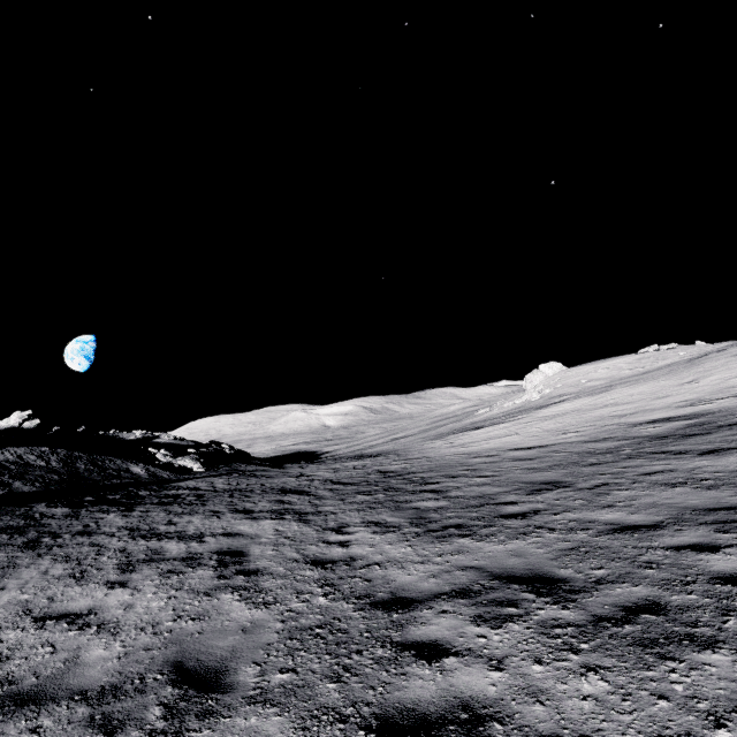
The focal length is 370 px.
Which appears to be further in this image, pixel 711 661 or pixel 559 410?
pixel 559 410

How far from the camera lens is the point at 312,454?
73.2 m

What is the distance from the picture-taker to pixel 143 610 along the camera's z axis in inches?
216

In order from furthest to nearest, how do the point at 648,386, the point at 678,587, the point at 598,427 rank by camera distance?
the point at 648,386 > the point at 598,427 > the point at 678,587

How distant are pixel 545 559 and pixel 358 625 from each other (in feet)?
9.85

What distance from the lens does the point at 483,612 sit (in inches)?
171

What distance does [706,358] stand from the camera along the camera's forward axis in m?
27.4

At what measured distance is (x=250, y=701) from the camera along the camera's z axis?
11.0 ft

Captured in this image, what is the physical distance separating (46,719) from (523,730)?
425cm

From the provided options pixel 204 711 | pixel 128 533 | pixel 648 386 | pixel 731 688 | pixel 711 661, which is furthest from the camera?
pixel 648 386

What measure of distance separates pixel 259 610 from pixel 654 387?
27.9 metres

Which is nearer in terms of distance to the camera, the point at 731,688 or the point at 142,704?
the point at 731,688

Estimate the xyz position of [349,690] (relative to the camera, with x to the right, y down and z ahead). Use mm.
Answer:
(-173, 2936, 3361)

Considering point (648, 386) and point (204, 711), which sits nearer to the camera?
point (204, 711)

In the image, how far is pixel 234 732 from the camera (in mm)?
3008

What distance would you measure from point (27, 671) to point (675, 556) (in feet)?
26.8

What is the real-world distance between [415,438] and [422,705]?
131 ft

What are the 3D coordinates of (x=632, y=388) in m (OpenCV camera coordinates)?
(18.57, 1.42, 25.89)

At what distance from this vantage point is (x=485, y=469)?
13.6 meters

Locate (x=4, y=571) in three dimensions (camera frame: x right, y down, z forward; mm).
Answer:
(-7584, 4229, 7668)

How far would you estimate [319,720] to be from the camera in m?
3.04

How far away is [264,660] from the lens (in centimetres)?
399

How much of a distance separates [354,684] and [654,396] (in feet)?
83.6
